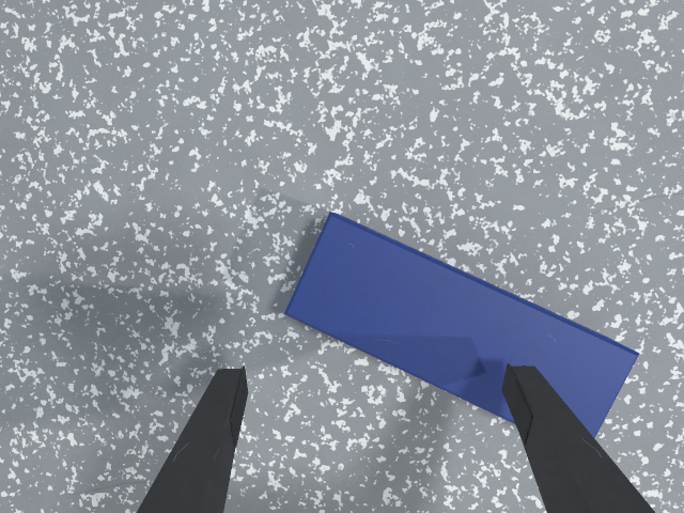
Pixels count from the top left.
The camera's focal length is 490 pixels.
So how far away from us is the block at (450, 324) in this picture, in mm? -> 149 mm
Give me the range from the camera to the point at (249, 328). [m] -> 0.182 m
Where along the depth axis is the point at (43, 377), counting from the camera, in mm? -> 191 mm
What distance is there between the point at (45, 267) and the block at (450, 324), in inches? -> 6.0 in
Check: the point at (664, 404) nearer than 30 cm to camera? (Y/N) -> Y
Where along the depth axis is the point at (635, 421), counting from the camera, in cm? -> 17.0 cm
